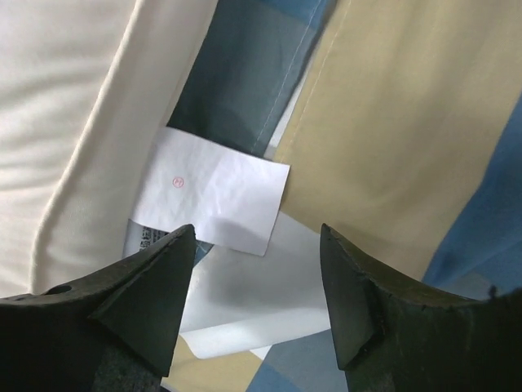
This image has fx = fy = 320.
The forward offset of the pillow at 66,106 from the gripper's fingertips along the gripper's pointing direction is 31 mm.
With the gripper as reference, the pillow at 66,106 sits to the left.
